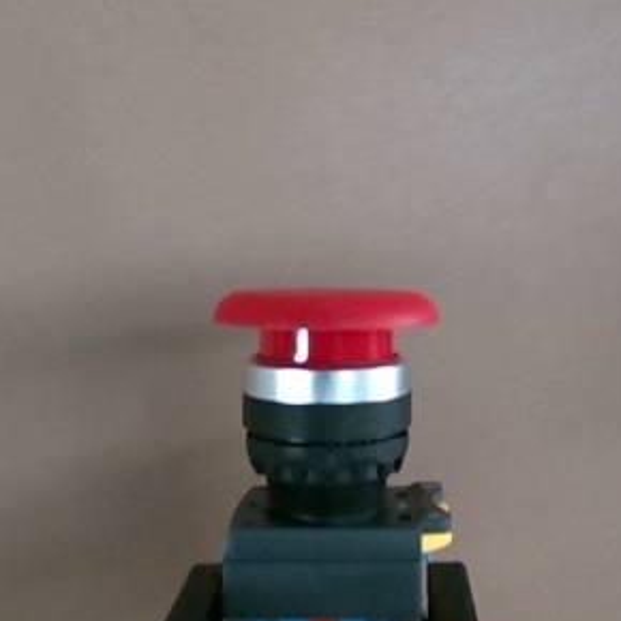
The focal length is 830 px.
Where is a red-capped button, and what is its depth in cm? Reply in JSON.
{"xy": [313, 328], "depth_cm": 12.9}
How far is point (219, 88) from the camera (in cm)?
27.8
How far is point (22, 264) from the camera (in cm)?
28.2
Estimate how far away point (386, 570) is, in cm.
13.2
